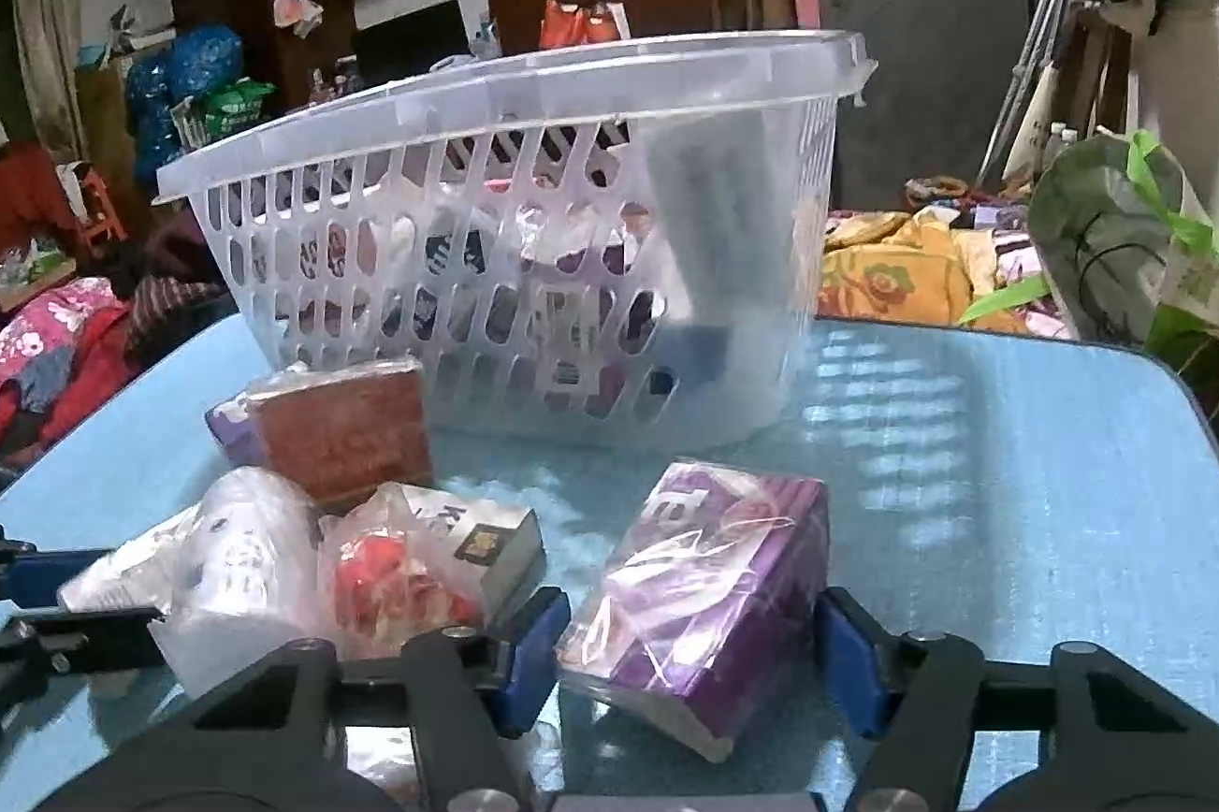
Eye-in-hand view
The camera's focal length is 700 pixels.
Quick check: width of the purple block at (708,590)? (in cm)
roughly 4cm
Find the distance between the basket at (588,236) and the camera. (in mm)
roughly 198mm
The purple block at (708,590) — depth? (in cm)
roughly 13cm
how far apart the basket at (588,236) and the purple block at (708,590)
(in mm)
roughly 118mm
